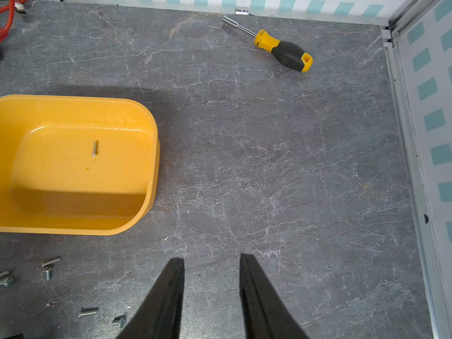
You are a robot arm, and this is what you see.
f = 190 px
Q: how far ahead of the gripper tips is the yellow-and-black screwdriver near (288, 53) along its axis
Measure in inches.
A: 12.5 in
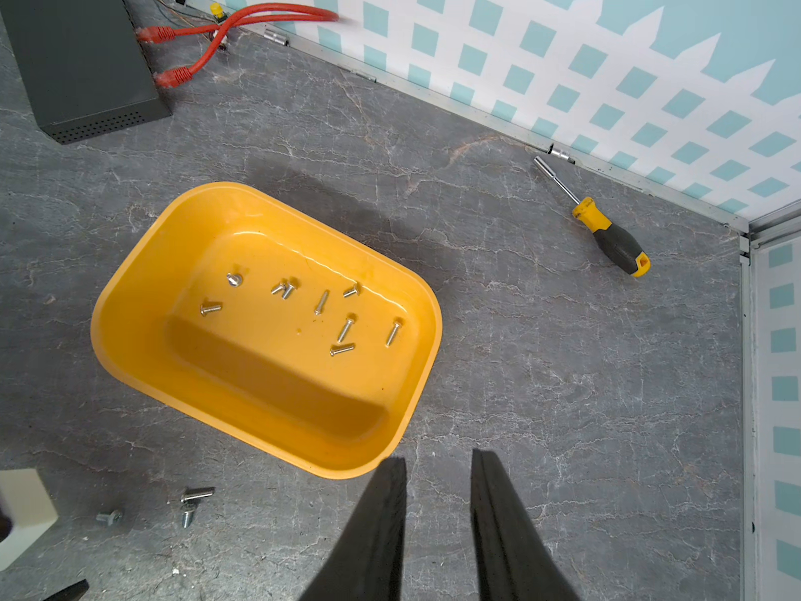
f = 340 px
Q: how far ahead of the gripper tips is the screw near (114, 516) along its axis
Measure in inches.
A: 4.0 in
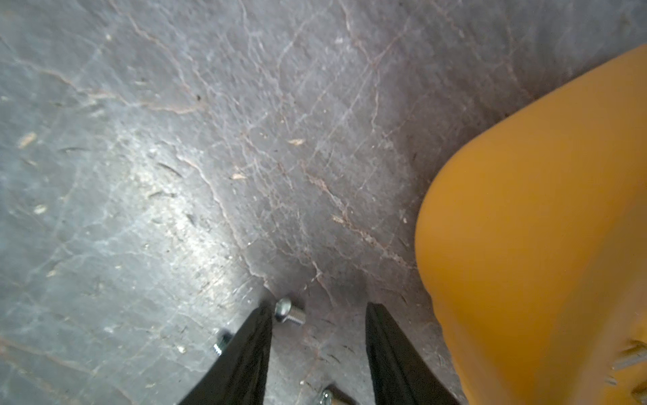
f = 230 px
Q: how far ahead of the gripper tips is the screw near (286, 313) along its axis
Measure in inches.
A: 0.2 in
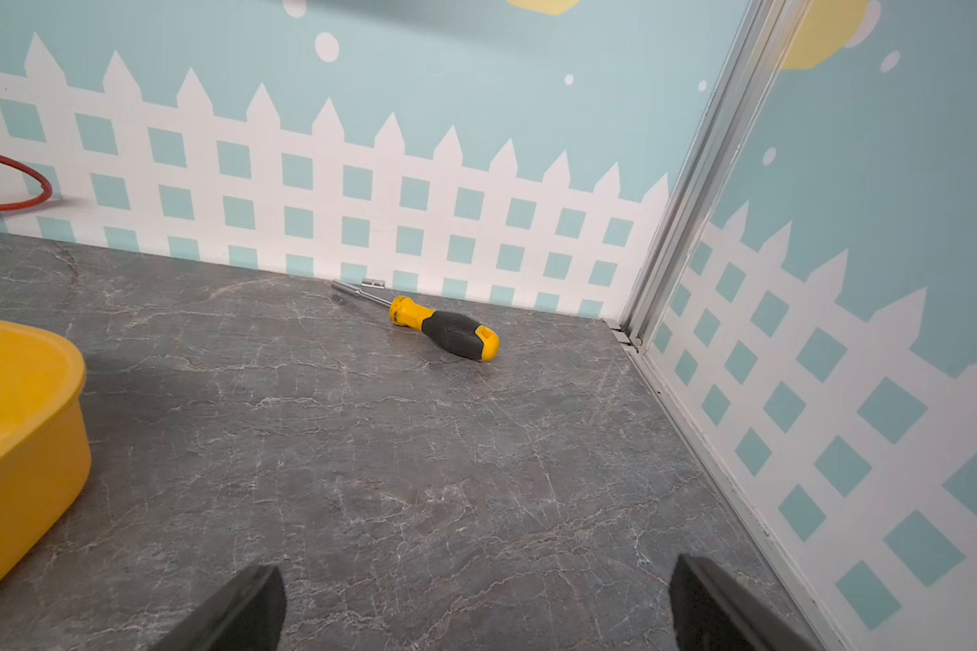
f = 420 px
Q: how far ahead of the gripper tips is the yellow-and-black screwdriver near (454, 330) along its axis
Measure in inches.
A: 11.4 in
